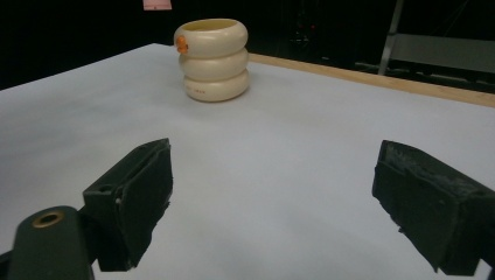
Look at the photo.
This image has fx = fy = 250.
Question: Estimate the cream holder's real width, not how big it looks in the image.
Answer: The true width of the cream holder is 9.5 centimeters.

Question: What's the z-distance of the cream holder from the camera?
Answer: Measured from the camera, the cream holder is 31.9 centimeters away.

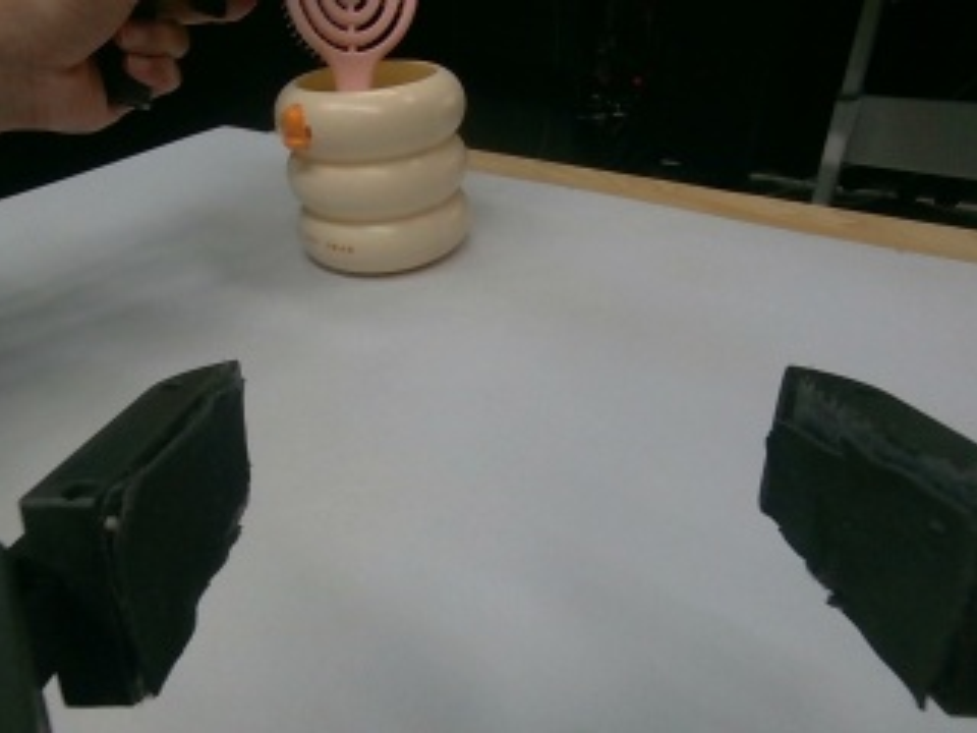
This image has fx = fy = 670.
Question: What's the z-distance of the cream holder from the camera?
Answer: Measured from the camera, the cream holder is 32.9 centimeters away.

